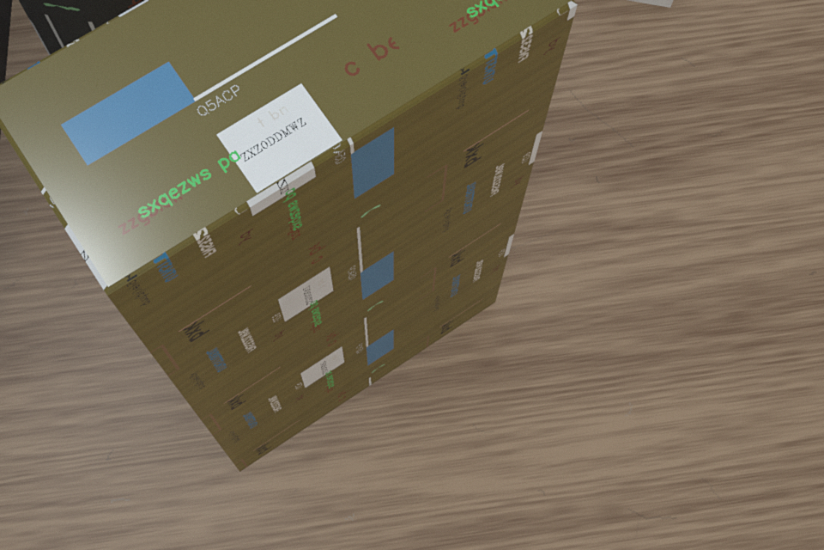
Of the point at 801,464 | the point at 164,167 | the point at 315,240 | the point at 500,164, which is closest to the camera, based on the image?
the point at 164,167

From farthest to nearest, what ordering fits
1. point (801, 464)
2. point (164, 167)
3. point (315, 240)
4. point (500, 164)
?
1. point (801, 464)
2. point (500, 164)
3. point (315, 240)
4. point (164, 167)

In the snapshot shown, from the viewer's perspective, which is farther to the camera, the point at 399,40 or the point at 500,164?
the point at 500,164

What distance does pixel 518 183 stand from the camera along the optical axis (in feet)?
0.873

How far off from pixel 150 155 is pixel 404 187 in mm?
52

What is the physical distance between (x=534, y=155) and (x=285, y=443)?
129mm

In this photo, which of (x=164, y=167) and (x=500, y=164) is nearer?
(x=164, y=167)

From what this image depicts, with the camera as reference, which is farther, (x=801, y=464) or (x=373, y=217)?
(x=801, y=464)

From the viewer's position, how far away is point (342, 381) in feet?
1.065

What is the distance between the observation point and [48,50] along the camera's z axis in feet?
1.114

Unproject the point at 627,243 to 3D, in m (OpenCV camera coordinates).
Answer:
(0.063, -0.009, 0.365)

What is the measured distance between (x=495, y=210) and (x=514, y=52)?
3.02 inches

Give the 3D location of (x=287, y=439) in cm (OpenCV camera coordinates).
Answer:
(-3.4, 4.5, 34.4)

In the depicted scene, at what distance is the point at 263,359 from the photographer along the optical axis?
0.262 meters

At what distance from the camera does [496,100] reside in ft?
0.702

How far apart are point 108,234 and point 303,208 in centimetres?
3.2

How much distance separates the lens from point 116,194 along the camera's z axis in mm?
187

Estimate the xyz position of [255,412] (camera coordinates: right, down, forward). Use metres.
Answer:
(-0.037, 0.033, 0.296)

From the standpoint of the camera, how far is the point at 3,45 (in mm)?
376

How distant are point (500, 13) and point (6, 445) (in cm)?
21.3

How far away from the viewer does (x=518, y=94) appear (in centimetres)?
21.8

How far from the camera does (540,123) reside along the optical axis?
9.44 inches

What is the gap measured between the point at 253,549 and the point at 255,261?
0.149 m
